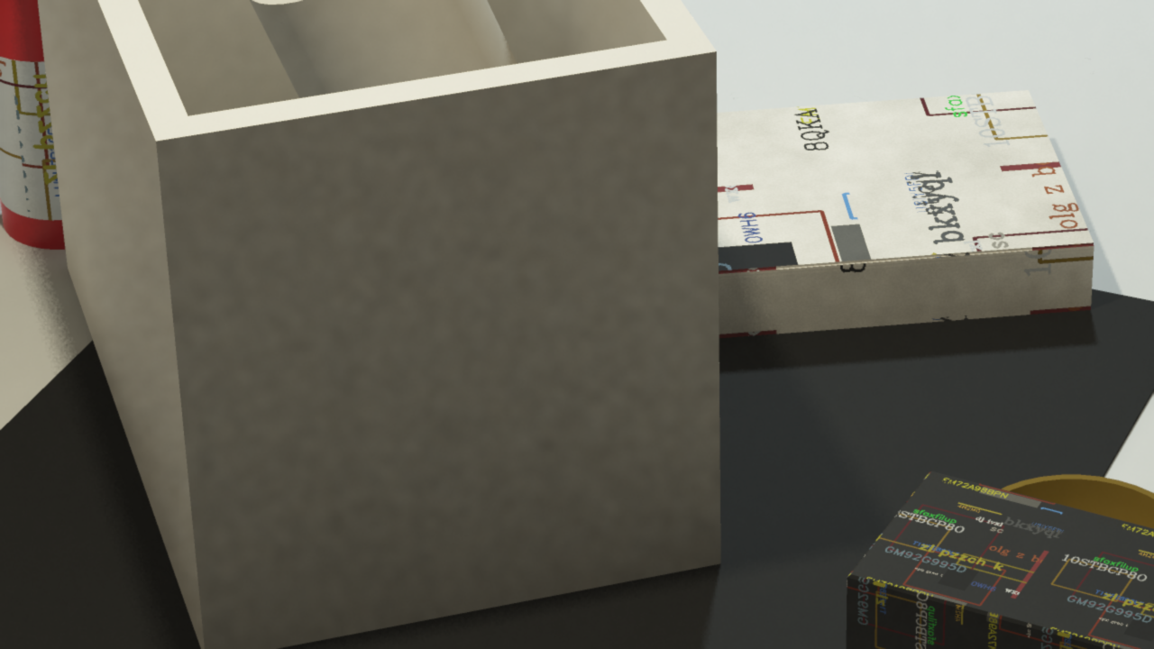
Could you figure out which of point x=378, y=310 and point x=882, y=247 is farther away? Tell me briefly. Point x=882, y=247, I'd say.
Could you figure out which of point x=608, y=89 and point x=776, y=231 is farther away? Tell me briefly. Point x=776, y=231, I'd say.
Could you figure out which of point x=925, y=173 and point x=275, y=593 is farther away? Tell me briefly. Point x=925, y=173, I'd say.
please estimate depth for the book at x=894, y=215
(Unit: metres) Answer in a sentence. It's 1.63 m away.
What's the depth of point x=755, y=260 in this frame (metres)? Tell me briefly. Roughly 1.60 m from the viewpoint.
